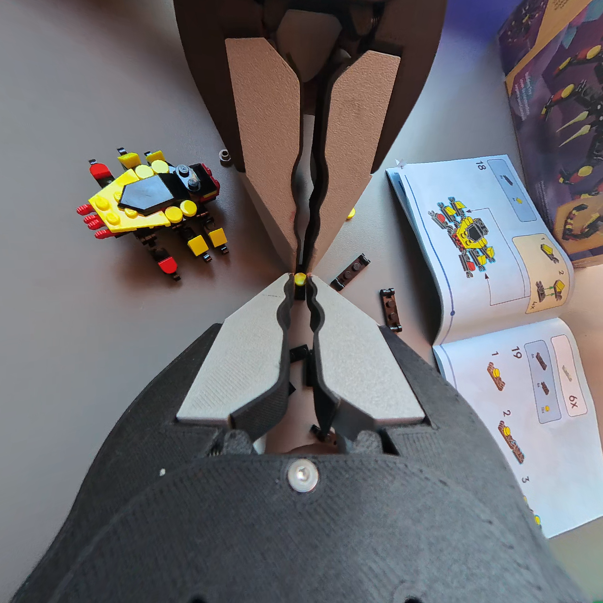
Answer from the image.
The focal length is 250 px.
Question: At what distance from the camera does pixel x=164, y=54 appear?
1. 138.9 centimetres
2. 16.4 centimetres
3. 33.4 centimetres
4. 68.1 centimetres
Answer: 2

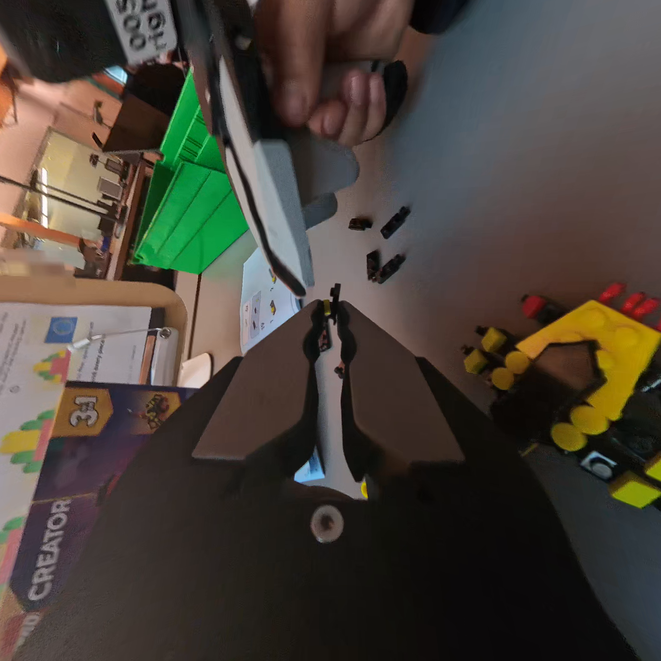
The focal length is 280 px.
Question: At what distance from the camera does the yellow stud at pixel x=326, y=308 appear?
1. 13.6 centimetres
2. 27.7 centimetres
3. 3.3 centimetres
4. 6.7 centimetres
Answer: 1

